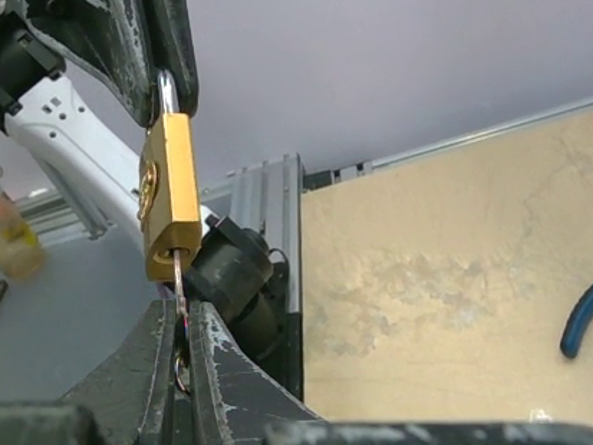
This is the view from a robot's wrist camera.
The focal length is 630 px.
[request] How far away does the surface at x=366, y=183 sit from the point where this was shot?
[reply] Roughly 0.752 m
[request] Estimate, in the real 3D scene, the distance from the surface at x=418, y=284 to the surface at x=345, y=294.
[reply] Roughly 0.071 m
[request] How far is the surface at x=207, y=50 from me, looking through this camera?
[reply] Roughly 0.734 m
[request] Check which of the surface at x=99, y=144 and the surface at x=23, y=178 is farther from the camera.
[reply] The surface at x=23, y=178
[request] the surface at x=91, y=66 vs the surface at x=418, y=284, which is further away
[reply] The surface at x=418, y=284
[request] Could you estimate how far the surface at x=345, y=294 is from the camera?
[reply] Roughly 0.637 m
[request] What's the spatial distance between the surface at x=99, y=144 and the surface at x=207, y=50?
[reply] Roughly 0.268 m
